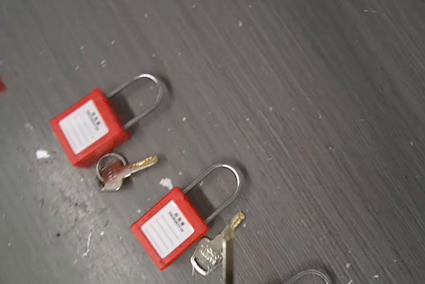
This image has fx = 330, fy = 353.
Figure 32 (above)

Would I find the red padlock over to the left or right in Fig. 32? left
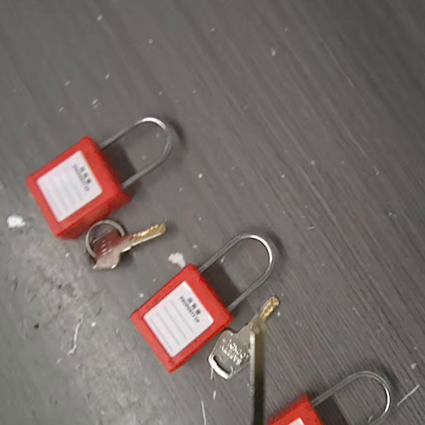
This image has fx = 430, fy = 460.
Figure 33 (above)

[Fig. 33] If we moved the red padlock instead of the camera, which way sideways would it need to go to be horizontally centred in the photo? right
